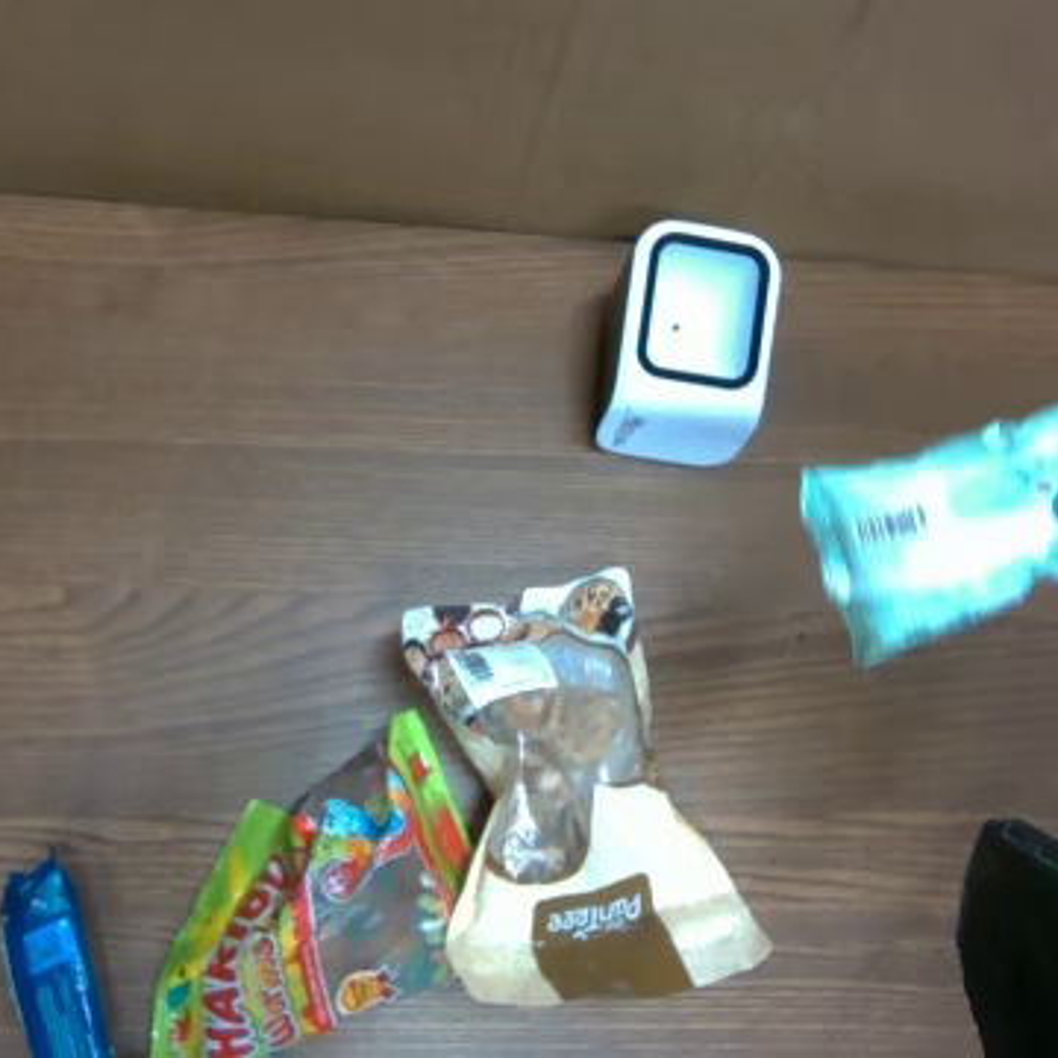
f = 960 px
If the white barcode scanner were pushed a little toward the right edge of the frame, would it get farther from the centre?

Yes.

Suppose the planner mirrors the frame horizontally. Which side, right or left, holds the white barcode scanner?

Left.

